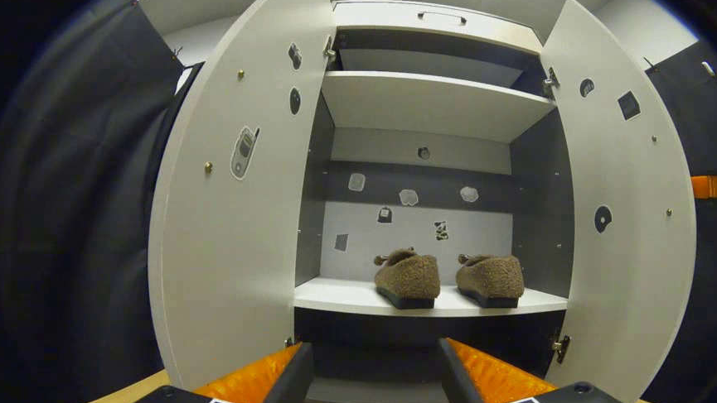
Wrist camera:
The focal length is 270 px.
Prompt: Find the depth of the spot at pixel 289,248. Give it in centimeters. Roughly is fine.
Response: The depth of the spot at pixel 289,248 is 35 centimeters.

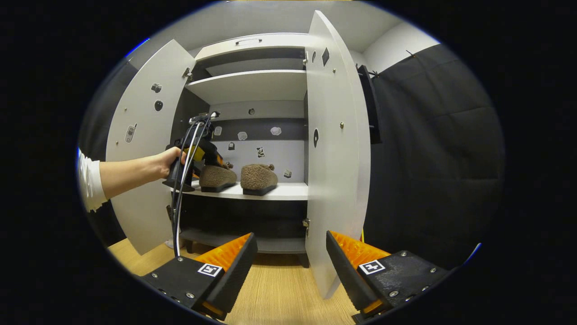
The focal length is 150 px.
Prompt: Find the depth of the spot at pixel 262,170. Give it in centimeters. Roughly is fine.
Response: The depth of the spot at pixel 262,170 is 38 centimeters.

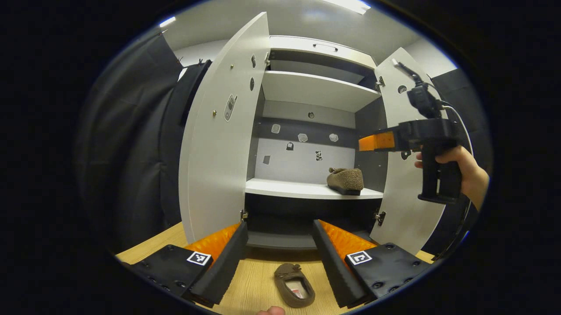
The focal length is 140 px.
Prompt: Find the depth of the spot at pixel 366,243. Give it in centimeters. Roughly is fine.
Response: The depth of the spot at pixel 366,243 is 8 centimeters.

